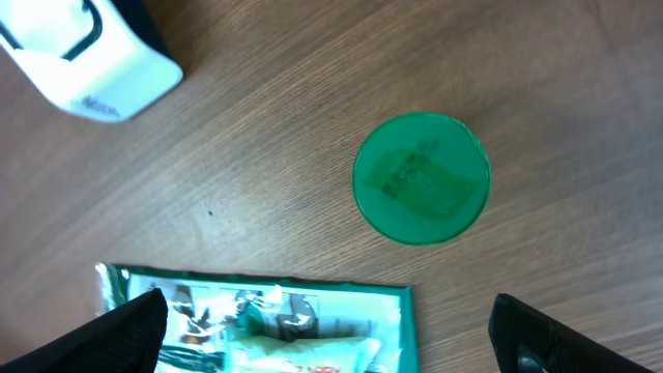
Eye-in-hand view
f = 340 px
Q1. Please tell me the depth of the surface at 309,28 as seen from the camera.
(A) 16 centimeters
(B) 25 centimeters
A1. B

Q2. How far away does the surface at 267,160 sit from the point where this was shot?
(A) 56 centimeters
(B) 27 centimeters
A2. B

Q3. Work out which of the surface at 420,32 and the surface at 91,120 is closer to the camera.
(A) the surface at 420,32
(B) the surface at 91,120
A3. A

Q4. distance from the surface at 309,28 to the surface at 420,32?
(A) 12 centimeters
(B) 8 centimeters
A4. B

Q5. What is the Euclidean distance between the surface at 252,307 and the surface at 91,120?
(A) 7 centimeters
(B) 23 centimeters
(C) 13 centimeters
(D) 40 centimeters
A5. B

